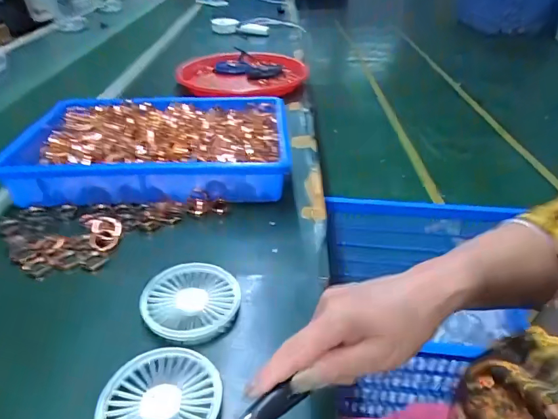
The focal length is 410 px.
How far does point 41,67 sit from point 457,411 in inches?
52.68

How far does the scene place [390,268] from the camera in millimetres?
1217

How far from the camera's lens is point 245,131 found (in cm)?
61.1

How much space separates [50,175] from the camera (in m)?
0.48

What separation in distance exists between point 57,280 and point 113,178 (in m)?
0.13

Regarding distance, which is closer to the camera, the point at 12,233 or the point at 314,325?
the point at 314,325

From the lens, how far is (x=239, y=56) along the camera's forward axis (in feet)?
3.15

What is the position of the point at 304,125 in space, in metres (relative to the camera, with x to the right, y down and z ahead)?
(0.046, -0.147, 0.723)

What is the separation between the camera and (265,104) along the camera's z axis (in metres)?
0.67

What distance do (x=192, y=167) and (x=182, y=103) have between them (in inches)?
7.42

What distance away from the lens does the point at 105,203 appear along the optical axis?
52.3 centimetres

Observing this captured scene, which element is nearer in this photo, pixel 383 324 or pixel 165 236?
pixel 383 324

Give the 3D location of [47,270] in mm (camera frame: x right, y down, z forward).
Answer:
(-242, 64, 431)

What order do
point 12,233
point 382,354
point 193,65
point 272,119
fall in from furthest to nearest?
point 193,65, point 272,119, point 12,233, point 382,354

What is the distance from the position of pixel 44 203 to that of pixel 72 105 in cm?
20.7

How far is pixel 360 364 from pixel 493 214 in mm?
967

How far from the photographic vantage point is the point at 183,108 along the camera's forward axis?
62.7 cm

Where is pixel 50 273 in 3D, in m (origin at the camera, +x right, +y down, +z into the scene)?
(-0.239, 0.067, 0.431)

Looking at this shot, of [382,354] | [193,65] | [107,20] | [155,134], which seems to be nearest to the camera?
[382,354]

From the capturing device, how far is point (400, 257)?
1195mm

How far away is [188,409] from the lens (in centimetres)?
30.7

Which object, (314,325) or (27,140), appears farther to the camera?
(27,140)

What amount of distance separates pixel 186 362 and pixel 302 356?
0.12m
